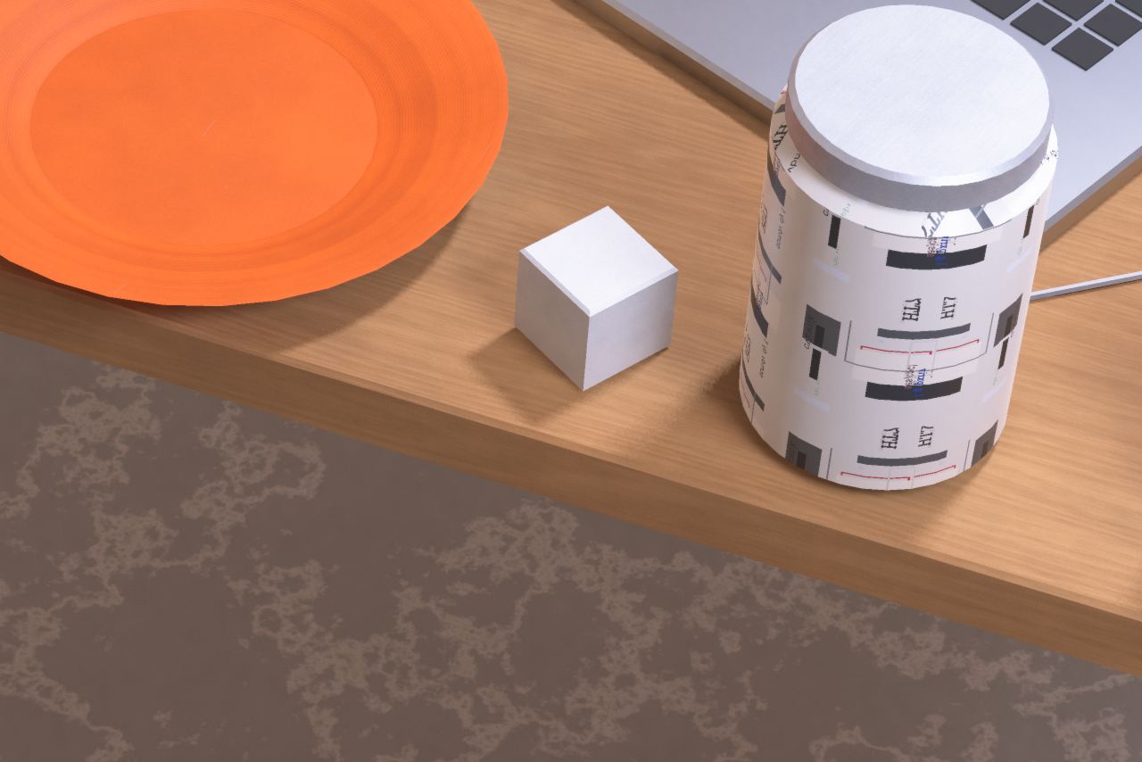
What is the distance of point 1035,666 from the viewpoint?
2463 millimetres

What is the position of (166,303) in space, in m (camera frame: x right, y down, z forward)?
(-0.133, -0.025, 1.352)

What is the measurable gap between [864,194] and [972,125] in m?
0.04

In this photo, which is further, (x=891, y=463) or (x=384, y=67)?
(x=384, y=67)

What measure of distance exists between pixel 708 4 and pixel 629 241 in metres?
0.16

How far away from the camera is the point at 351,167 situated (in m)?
1.43

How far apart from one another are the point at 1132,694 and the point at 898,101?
124.4 centimetres

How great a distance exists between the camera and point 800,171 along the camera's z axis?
1.26m

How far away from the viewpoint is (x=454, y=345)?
137.5 cm

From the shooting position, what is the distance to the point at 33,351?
259.6cm

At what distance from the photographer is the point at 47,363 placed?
2590 mm

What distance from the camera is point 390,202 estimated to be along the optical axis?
140.5 centimetres

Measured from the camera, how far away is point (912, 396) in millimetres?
1302

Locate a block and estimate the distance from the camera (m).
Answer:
(595, 297), 1.342 m

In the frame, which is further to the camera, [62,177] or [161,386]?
[161,386]

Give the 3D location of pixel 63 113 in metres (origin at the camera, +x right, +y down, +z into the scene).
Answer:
(-0.177, -0.093, 1.437)

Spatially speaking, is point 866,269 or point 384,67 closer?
point 866,269

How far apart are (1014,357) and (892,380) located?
0.169 ft
